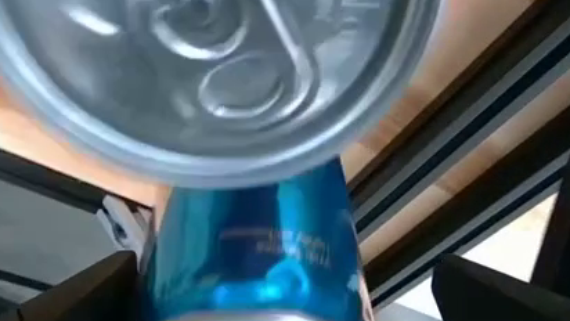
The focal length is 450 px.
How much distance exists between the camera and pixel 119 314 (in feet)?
0.28

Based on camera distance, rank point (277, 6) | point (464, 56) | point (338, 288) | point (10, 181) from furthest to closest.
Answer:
point (10, 181) → point (464, 56) → point (338, 288) → point (277, 6)

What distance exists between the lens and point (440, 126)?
0.20 metres

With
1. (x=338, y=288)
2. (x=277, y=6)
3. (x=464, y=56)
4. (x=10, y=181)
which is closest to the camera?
(x=277, y=6)

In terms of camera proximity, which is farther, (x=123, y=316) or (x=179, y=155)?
(x=123, y=316)

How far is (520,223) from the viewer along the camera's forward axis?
23.3cm

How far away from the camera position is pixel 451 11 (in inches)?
7.18

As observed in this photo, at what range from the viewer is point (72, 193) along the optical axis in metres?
0.23

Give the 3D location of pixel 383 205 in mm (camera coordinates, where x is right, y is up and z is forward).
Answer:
(49, -23, 227)

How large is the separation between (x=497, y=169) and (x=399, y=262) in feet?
0.24

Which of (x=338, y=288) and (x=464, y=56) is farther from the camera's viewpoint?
(x=464, y=56)

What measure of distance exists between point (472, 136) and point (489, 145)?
0.02 metres

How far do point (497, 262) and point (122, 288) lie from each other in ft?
0.76

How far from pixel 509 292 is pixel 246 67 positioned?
64 mm

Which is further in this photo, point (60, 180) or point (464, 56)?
point (60, 180)

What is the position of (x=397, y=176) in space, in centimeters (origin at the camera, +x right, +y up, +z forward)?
(5.3, -0.8, 21.7)

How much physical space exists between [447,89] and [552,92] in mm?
41

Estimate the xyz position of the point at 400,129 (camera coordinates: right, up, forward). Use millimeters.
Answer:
(54, 14, 218)

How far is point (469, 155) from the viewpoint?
22.2 cm

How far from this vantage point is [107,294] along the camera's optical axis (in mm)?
82

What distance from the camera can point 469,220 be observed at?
0.757 ft

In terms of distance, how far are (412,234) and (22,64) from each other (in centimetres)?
23.1

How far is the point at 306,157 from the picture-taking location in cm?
6.1
